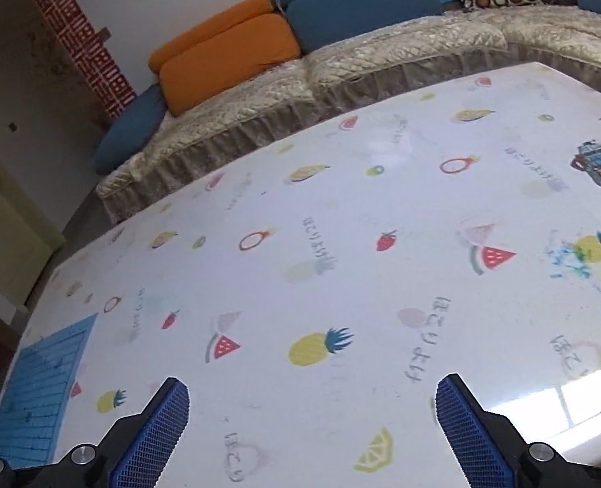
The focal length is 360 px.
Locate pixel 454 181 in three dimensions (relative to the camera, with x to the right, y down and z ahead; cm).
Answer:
(18.6, -8.0, 39.9)

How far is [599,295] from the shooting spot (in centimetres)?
21.8

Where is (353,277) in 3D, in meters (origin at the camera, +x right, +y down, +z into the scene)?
(0.054, 0.034, 0.357)

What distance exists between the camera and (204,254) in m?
0.516

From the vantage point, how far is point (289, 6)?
1553 mm

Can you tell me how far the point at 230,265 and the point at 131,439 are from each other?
39.7cm

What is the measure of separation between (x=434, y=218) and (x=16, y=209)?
345.5 cm

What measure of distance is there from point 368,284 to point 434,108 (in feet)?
1.296

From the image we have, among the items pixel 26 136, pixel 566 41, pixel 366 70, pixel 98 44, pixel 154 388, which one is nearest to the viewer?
pixel 154 388

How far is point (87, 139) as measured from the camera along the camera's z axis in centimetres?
338.3

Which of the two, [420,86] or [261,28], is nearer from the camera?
[420,86]

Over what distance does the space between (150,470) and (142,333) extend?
41.8 cm

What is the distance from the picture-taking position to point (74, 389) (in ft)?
1.406

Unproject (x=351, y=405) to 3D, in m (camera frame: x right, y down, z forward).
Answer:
(0.041, 0.127, 0.257)

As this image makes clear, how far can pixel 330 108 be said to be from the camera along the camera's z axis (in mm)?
1194

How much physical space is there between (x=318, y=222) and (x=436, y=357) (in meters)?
0.242

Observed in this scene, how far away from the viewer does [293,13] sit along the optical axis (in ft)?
5.095

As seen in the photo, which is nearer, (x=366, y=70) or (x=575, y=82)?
(x=575, y=82)

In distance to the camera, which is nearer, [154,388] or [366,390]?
[366,390]

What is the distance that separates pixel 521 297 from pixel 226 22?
1.964 metres

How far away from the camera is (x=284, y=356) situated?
1.052ft

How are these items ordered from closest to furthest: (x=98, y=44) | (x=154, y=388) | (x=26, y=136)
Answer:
(x=154, y=388)
(x=98, y=44)
(x=26, y=136)

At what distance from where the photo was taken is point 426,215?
0.377m
